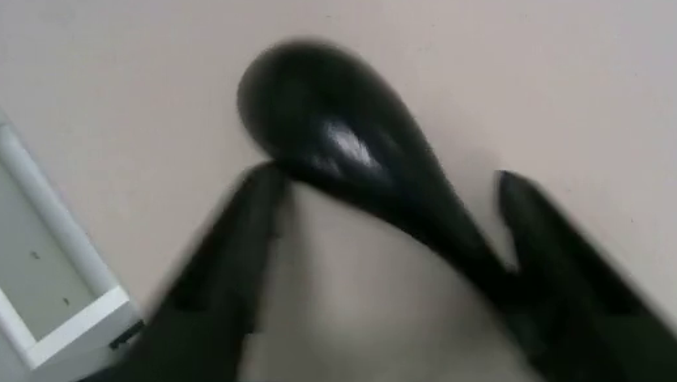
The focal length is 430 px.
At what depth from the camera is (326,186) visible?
0.402 feet

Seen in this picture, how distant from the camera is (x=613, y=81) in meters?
0.16

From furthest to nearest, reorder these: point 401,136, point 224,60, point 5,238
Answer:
point 5,238, point 224,60, point 401,136

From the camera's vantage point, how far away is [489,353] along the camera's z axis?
0.14 m

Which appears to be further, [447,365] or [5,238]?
[5,238]

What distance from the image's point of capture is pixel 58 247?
0.54 meters

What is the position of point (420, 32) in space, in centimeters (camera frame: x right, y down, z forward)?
(3.1, -5.9, 15.9)

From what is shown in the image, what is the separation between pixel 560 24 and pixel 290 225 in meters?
0.13

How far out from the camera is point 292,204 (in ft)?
0.46

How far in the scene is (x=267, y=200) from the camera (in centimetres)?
11.4

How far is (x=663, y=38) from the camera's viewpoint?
16.8 cm

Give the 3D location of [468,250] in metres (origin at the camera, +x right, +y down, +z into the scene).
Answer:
(0.035, 0.016, 0.115)

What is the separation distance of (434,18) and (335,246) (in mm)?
93

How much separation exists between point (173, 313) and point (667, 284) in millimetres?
168

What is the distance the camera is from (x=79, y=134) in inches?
5.52

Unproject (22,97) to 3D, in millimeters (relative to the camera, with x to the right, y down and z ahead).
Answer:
(-101, -30, 141)

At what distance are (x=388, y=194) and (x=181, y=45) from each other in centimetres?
9.1

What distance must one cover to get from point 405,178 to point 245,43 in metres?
0.08

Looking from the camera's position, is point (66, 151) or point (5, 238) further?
point (5, 238)

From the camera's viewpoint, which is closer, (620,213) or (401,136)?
(401,136)

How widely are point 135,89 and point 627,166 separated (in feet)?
0.59

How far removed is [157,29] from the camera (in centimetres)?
15.0

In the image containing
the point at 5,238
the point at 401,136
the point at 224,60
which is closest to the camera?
the point at 401,136
